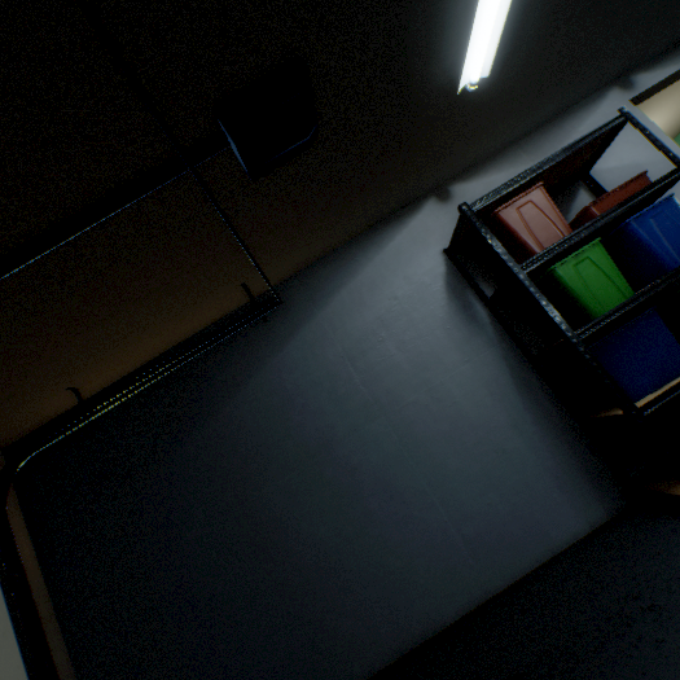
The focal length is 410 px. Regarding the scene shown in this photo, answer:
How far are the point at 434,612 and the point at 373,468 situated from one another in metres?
0.89

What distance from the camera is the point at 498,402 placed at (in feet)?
9.15

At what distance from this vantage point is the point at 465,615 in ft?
8.15

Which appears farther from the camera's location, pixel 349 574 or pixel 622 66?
pixel 622 66

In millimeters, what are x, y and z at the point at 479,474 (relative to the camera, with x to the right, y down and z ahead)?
(889, 864, 2688)

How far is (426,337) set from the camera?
2.94 metres

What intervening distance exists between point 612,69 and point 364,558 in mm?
3912

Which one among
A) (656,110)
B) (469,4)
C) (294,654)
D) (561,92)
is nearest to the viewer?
(469,4)

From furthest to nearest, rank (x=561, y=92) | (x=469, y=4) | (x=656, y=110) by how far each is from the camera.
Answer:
(x=656, y=110), (x=561, y=92), (x=469, y=4)

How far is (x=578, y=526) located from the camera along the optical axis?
8.43 feet

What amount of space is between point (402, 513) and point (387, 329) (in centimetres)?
122

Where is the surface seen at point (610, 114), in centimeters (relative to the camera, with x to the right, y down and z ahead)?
(209, -175, 325)

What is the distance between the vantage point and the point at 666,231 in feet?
7.81

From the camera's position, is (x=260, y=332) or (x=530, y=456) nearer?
(x=530, y=456)

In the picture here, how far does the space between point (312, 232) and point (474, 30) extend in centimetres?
138

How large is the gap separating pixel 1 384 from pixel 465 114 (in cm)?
318

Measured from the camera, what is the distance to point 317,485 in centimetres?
275

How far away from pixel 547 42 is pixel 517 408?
2200 millimetres

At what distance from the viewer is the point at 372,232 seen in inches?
125

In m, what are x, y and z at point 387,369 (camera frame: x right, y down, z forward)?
(0.33, 0.21, 2.90)

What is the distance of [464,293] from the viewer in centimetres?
299

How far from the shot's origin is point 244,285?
9.38 feet

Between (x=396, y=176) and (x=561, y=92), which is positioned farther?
(x=561, y=92)
